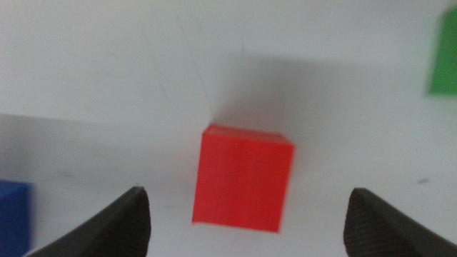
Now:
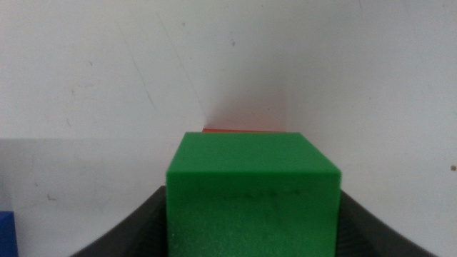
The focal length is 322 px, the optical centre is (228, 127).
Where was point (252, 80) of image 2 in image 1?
[255, 84]
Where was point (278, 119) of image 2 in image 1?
[276, 120]
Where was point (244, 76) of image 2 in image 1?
[249, 80]
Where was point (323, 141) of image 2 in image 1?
[313, 143]
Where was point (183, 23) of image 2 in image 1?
[200, 30]
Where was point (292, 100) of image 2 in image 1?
[289, 104]
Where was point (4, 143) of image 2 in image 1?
[31, 122]
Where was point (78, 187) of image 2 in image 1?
[93, 167]
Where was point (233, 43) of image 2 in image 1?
[242, 51]
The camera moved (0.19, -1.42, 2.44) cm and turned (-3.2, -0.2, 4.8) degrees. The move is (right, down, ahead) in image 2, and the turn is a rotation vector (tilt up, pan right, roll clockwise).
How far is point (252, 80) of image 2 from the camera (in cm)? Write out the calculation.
In image 1: (255, 84)
Lens distortion: small
Without the rotation = (255, 84) rotated by (3.2, 0.2, -4.8) degrees = (252, 63)
Disparity in y = 63 - 80 = -17 px
Pixels from centre = 63 - 127 = -64 px
Depth = (focal length * move down - pixels from centre * move ahead) / disparity = (322 * (-1.42) - (-64) * 2.44) / (-17) = (-457.24 - (-156.16)) / (-17) = -301.08 / (-17) = 17.7 cm
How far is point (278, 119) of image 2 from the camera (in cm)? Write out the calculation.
In image 1: (276, 120)
Lens distortion: small
Without the rotation = (276, 120) rotated by (3.2, 0.2, -4.8) degrees = (276, 98)
Disparity in y = 98 - 119 = -21 px
Pixels from centre = 98 - 127 = -29 px
Depth = (focal length * move down - pixels from centre * move ahead) / disparity = (322 * (-1.42) - (-29) * 2.44) / (-21) = (-457.24 - (-70.76)) / (-21) = -386.48 / (-21) = 18.4 cm
